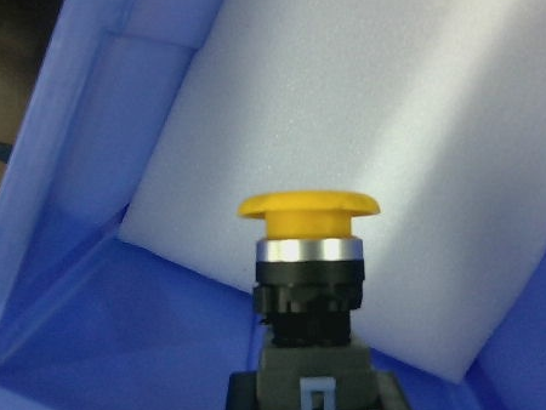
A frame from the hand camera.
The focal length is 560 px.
Query: Say the depth of the spot at <419, 302>. Use centimetres. Tell me briefly.
Result: The camera is 26.1 centimeters from the spot at <419, 302>.
Query: Estimate the true distance between the spot at <450, 263> and the spot at <245, 295>. Use centimetres. Tell me briefly.
Result: Close to 9.5 centimeters.
Query: Straight-line distance, the spot at <217, 218> to the spot at <341, 164>, in centimetres? Tell me briefly.
Result: approx 6.0 centimeters
Query: How far back from the lens is the spot at <245, 295>, in centimetres? Tell me briefly.
Result: I'd estimate 26.2 centimeters.
